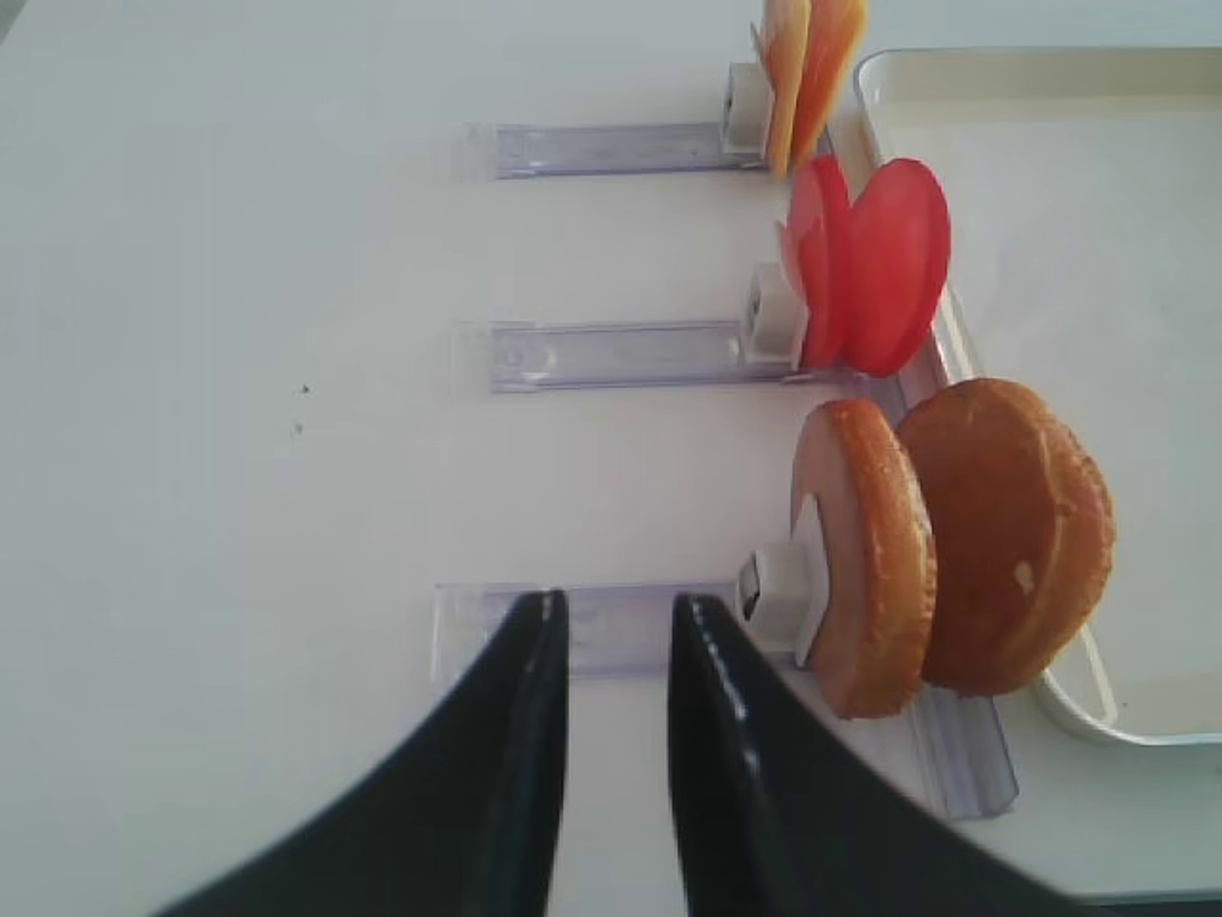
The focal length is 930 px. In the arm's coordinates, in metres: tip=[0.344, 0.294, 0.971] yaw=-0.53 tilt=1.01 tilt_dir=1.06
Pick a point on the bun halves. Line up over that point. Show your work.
Bun halves: pixel (955, 545)
Where the gripper would land: (640, 908)
Error right in the image ≈ 0.100 m
Error up in the image ≈ 0.088 m
Image right, in the arm's axes = (cos(yaw), sin(yaw)) = (cos(-0.53), sin(-0.53)) = (0.863, -0.506)
Image up, in the arm's axes = (-sin(yaw), cos(yaw)) = (0.506, 0.863)
Move = error right × image right + error up × image up = 0.100 × (0.863, -0.506) + 0.088 × (0.506, 0.863) = (0.131, 0.025) m
Target = tip + move = (0.344, 0.294) + (0.131, 0.025) = (0.475, 0.319) m
Distance to move = √(0.131² + 0.025²) = 0.133 m
Already lined up (within 0.02 m)? 0.133 ≥ 0.02, so no
